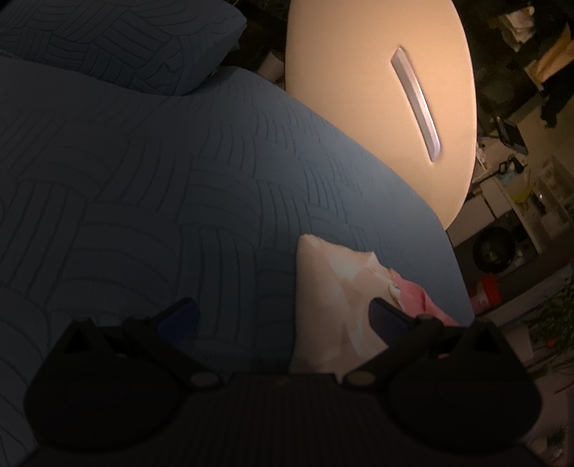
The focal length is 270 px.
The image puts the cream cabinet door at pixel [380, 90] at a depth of 60.2 centimetres.
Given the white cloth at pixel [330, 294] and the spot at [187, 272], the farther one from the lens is the white cloth at pixel [330, 294].
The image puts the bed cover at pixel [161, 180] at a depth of 19.8 centimetres.
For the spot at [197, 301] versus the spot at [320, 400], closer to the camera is the spot at [320, 400].
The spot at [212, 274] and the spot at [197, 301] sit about 2.5 centimetres from each other.
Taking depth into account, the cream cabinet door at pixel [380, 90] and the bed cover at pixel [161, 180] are 64.9 centimetres apart.
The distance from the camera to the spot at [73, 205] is 13.8 centimetres.
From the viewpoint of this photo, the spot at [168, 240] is 17.3 centimetres away.
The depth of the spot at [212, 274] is 18.1 centimetres.
